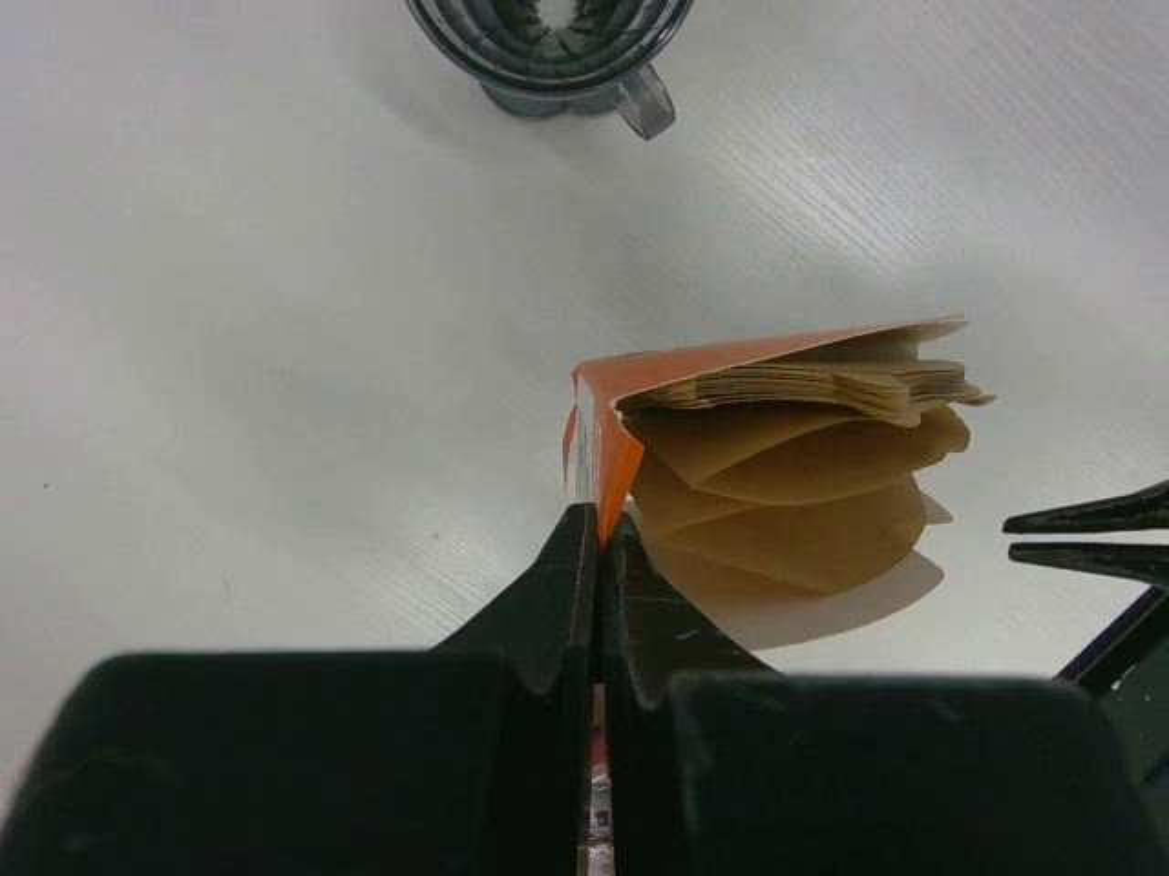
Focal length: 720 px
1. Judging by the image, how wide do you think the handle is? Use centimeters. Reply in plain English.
The real-world width of the handle is close to 1.7 cm.
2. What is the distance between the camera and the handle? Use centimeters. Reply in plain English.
The handle is at a depth of 25.3 cm.
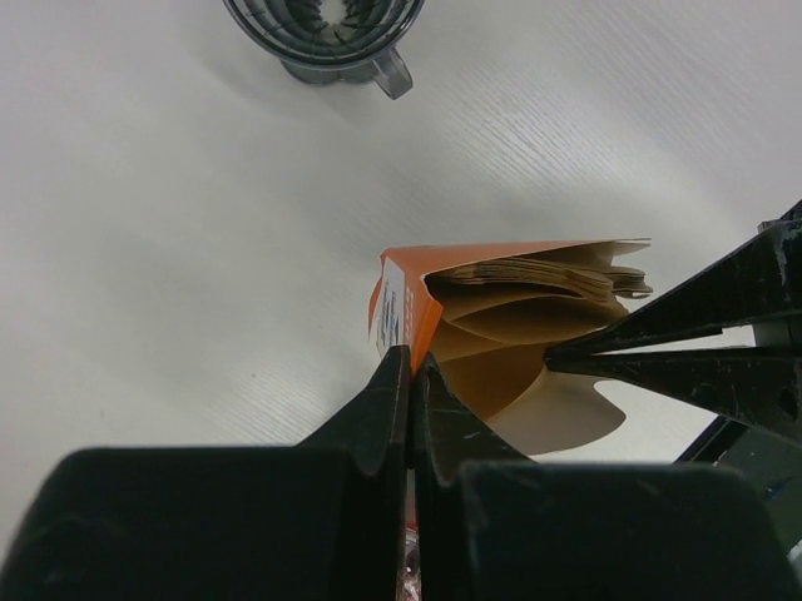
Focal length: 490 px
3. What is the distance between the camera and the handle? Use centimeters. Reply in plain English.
The handle is at a depth of 25.4 cm.
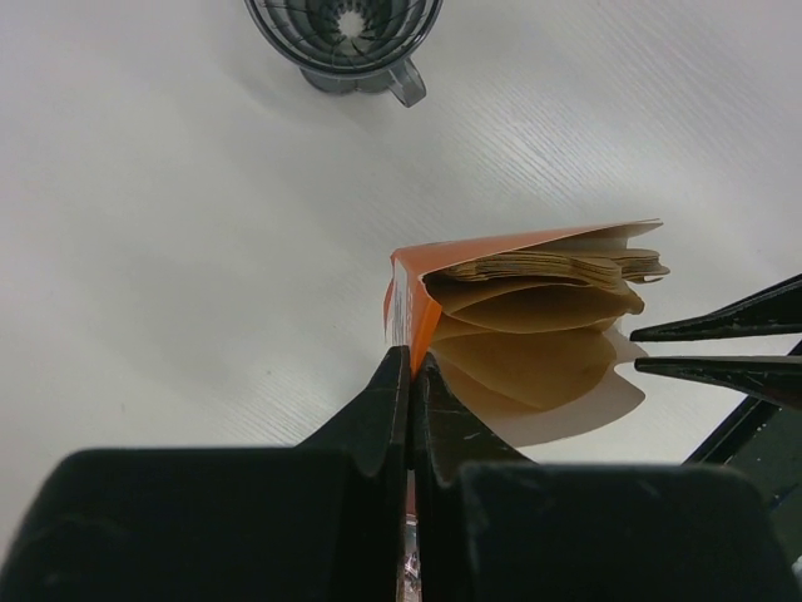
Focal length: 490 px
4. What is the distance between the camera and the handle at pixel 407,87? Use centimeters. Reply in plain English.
The handle at pixel 407,87 is at a depth of 27.0 cm.
